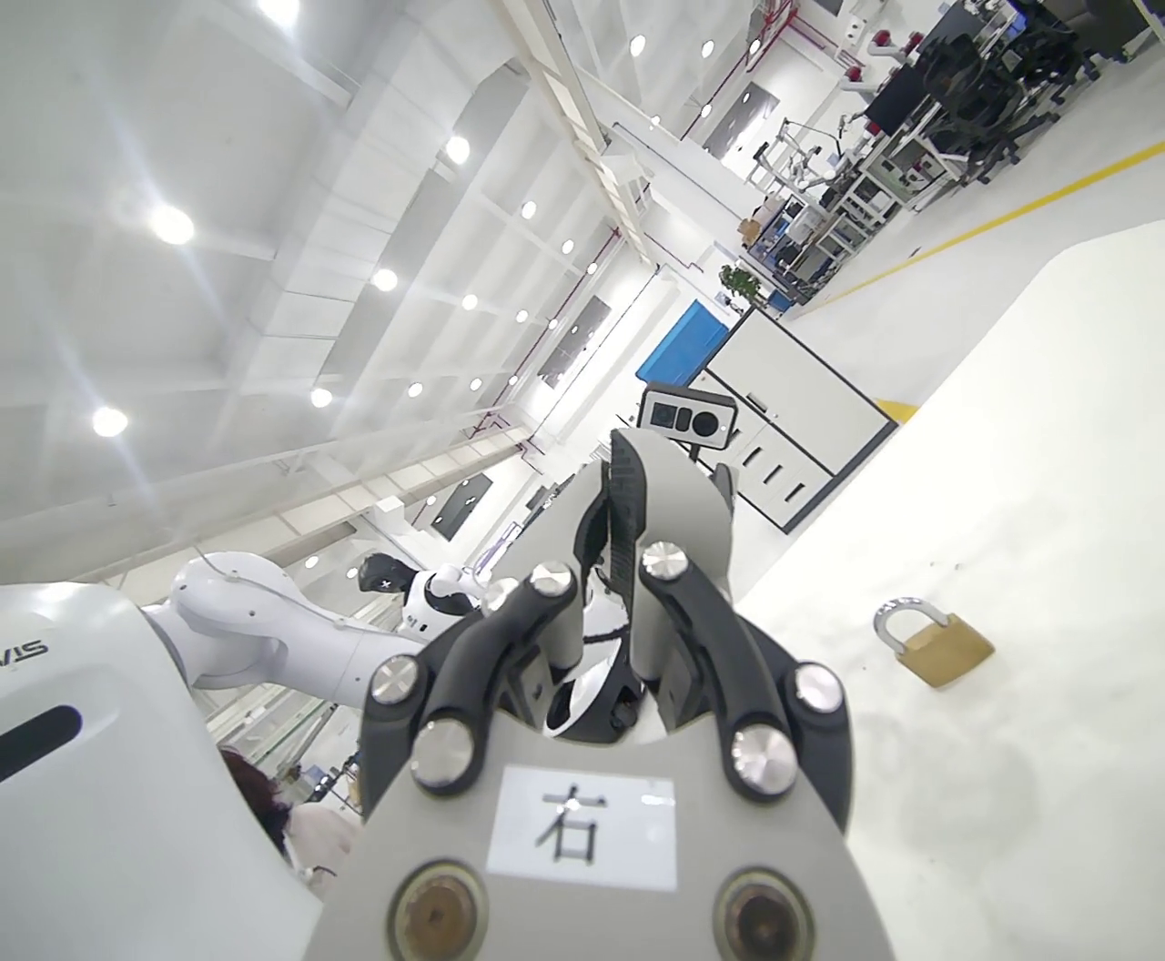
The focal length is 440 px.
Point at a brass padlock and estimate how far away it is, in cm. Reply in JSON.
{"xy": [937, 641], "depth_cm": 25.4}
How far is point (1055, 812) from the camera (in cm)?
16.7
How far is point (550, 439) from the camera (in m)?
6.057
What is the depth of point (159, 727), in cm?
29.1
